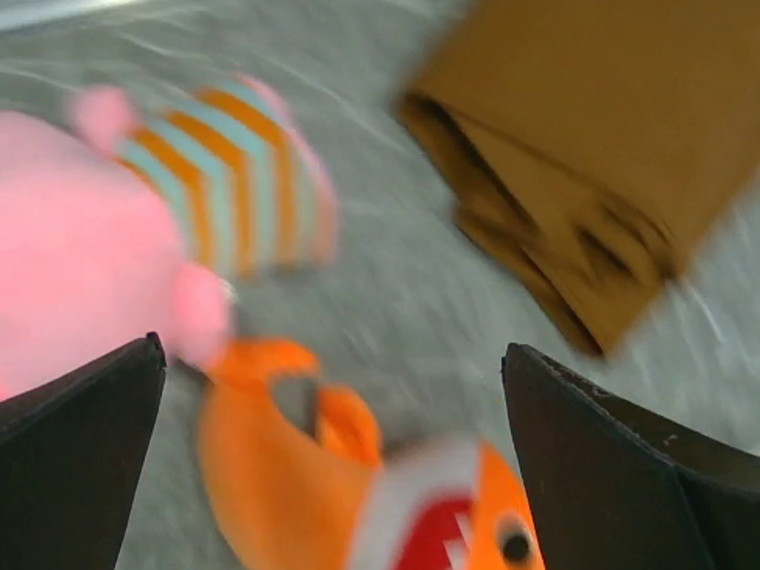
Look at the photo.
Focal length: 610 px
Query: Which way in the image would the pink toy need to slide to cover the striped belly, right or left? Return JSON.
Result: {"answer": "right"}
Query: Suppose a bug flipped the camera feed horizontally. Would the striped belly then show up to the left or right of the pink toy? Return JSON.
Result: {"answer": "left"}
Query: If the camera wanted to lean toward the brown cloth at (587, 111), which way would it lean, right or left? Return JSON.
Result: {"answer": "right"}
